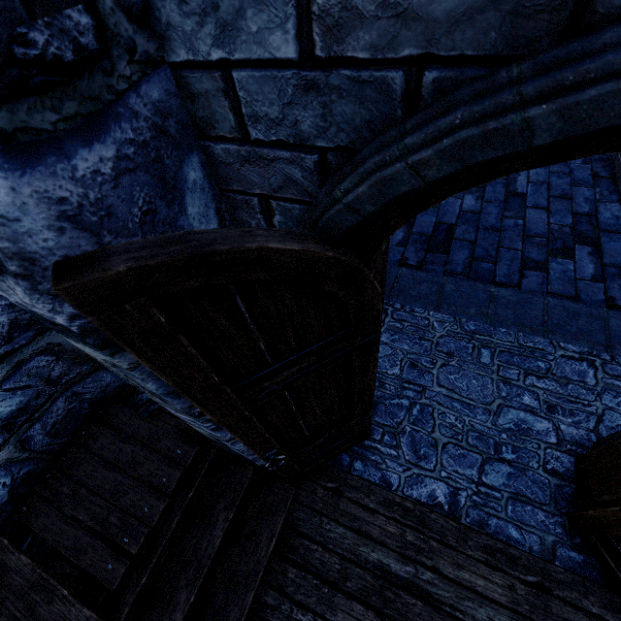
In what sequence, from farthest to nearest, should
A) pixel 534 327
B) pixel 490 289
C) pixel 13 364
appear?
1. pixel 490 289
2. pixel 534 327
3. pixel 13 364

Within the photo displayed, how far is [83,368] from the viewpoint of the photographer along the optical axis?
2.46 m

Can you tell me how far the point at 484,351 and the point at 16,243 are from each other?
354cm

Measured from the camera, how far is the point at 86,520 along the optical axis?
86.3 inches

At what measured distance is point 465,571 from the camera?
7.32 feet

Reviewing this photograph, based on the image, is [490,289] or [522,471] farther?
[490,289]

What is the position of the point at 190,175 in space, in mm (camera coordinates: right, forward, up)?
(-391, 1013, 441)

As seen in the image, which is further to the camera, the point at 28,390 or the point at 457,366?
the point at 457,366

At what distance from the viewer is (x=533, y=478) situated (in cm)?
251

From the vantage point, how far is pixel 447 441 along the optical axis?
2758 mm

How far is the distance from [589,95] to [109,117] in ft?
3.14

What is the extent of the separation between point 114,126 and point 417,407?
300cm

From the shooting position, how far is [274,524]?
2443 millimetres

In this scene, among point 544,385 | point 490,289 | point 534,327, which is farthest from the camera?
point 490,289

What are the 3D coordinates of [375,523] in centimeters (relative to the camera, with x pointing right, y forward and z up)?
(52, 246, -169)

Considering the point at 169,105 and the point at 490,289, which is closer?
the point at 169,105

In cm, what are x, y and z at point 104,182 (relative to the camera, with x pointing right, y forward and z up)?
(-51, 77, 32)

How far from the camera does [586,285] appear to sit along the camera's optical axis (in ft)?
11.6

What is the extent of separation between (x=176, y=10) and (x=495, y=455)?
10.9 ft

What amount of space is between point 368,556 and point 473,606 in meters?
0.73

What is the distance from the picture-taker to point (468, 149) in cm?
60

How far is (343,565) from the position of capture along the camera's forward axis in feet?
7.68

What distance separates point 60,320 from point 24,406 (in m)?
2.01
